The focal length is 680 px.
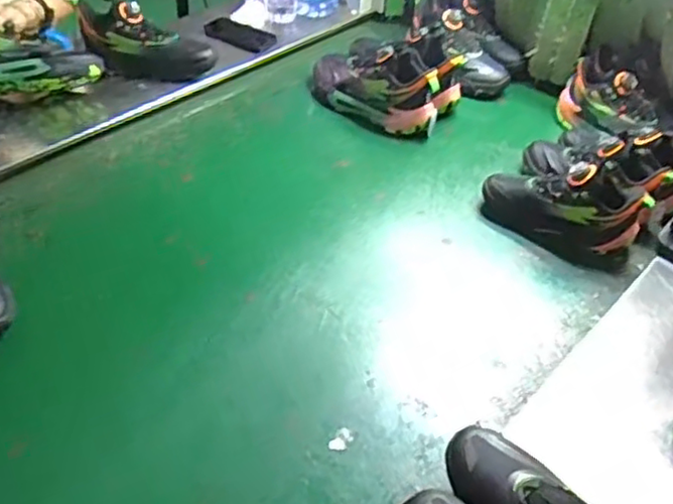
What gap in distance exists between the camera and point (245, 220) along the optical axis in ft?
3.53

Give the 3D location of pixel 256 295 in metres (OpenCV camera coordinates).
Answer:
(-0.113, 0.062, 0.965)

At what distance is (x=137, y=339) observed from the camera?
35.08 inches

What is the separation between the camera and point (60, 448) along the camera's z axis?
76.0 centimetres

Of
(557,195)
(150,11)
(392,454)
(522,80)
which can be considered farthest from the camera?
(150,11)

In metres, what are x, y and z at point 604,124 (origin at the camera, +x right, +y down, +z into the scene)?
(0.489, -0.232, 1.245)

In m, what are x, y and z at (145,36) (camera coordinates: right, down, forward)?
(-0.344, -0.387, 1.230)

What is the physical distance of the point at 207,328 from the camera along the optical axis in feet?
3.01

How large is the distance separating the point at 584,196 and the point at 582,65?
39.5 cm

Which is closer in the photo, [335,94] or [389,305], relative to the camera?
[389,305]

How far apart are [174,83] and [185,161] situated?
231 mm

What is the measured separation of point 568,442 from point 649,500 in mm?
105

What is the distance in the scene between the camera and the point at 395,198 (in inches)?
44.99

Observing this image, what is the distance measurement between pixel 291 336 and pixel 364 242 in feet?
0.72

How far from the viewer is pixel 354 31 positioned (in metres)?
1.61

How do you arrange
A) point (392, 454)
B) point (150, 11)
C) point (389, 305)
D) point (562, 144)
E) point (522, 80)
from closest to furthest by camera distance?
point (392, 454) < point (389, 305) < point (562, 144) < point (522, 80) < point (150, 11)

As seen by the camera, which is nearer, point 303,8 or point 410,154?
point 410,154

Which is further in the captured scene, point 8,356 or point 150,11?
point 150,11

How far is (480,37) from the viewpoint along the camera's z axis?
4.727 feet

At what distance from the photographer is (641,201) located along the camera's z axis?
98.5 centimetres

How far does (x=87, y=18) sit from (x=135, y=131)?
23.8 centimetres

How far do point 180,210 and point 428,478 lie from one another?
1.850 ft

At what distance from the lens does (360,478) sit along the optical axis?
752 mm
